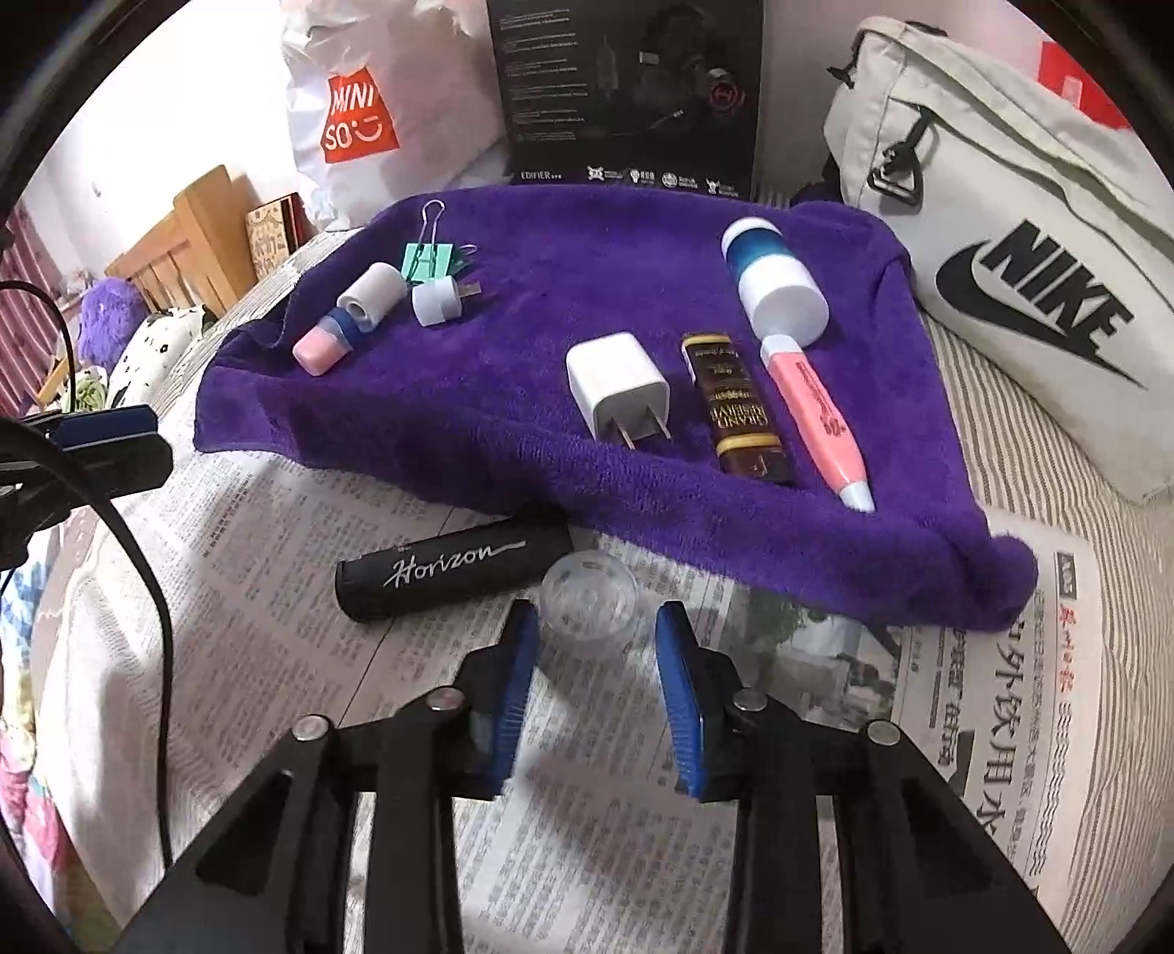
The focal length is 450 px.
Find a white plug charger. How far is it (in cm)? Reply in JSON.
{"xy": [617, 385], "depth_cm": 14.0}
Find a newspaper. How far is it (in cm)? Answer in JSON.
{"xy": [588, 856], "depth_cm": 9.1}
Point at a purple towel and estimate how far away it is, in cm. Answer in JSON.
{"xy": [462, 412], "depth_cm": 12.8}
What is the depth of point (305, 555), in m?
0.149
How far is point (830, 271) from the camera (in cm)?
20.3
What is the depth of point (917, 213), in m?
0.166
